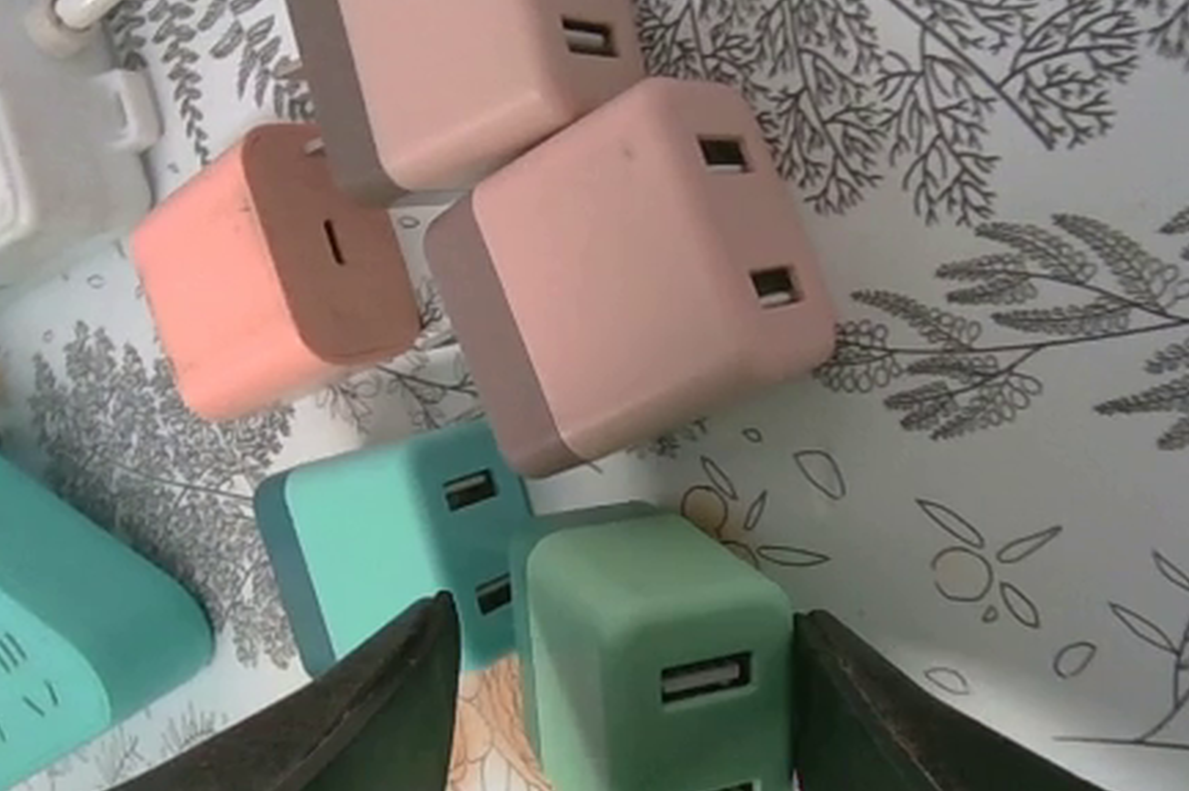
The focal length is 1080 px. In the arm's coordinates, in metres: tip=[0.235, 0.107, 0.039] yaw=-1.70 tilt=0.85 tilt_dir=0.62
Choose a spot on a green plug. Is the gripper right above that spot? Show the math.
Green plug: pixel (657, 696)
Where the gripper would land: (621, 628)
Offset right in the image ≈ 0.016 m
Offset up in the image ≈ 0.000 m
Image right, in the arm's axes = (cos(yaw), sin(yaw)) = (cos(-1.70), sin(-1.70)) = (-0.129, -0.992)
Image up, in the arm's axes = (-sin(yaw), cos(yaw)) = (0.992, -0.129)
Move = offset right * image right + offset up * image up = 0.016 * (-0.129, -0.992) + 0.000 * (0.992, -0.129) = (-0.002, -0.016) m
Target = tip + move = (0.235, 0.107) + (-0.002, -0.016) = (0.233, 0.091) m
Distance to move = sqrt((-0.002)^2 + (-0.016)^2) = 0.016 m
Lined up (within 0.02 m)? 0.016 < 0.02, so yes
